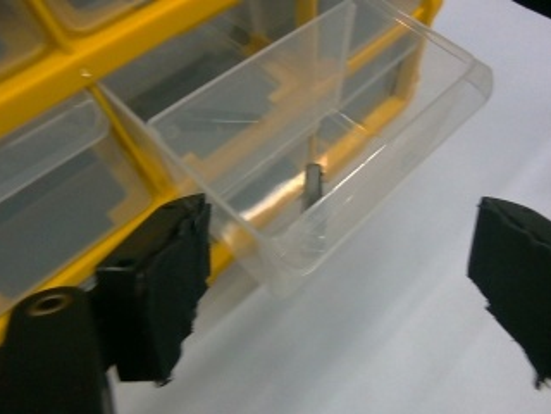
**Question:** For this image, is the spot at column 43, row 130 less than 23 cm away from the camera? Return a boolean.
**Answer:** True

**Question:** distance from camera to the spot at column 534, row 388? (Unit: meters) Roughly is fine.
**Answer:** The spot at column 534, row 388 sits about 0.25 m away.

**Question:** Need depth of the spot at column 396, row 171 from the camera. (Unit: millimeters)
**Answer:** Close to 129 mm.

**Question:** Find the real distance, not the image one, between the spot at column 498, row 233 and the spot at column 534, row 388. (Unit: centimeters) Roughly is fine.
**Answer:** It's about 25 cm.

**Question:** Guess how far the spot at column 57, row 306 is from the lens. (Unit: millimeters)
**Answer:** 68 mm or so.

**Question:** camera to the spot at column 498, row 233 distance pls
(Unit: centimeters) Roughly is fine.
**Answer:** Maybe 8 cm.

